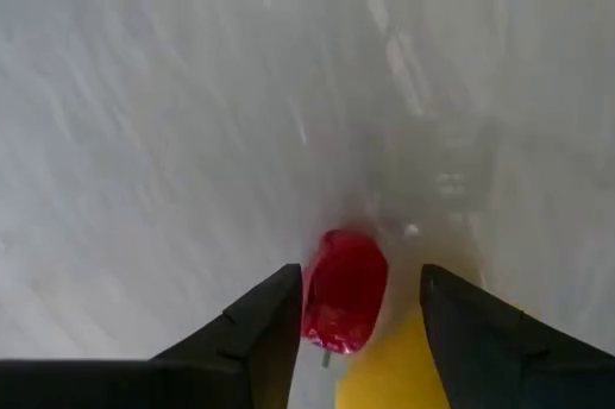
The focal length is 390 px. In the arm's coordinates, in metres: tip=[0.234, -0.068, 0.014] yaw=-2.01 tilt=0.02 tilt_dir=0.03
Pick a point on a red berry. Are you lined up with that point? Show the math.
Red berry: at (344, 289)
Going straight down, the gripper lands at: (365, 280)
Error right in the image: about -0.005 m
Error up in the image: about -0.003 m
Image right, in the arm's axes = (cos(yaw), sin(yaw)) = (cos(-2.01), sin(-2.01)) = (-0.425, -0.905)
Image up, in the arm's axes = (-sin(yaw), cos(yaw)) = (0.905, -0.425)
Move = error right * image right + error up * image up = -0.005 * (-0.425, -0.905) + (-0.003) * (0.905, -0.425) = (-0.001, 0.006) m
Target = tip + move = (0.234, -0.068) + (-0.001, 0.006) = (0.233, -0.062) m
Distance to move = sqrt((-0.001)^2 + 0.006^2) = 0.006 m
Lined up (within 0.02 m)? 0.006 < 0.02, so yes
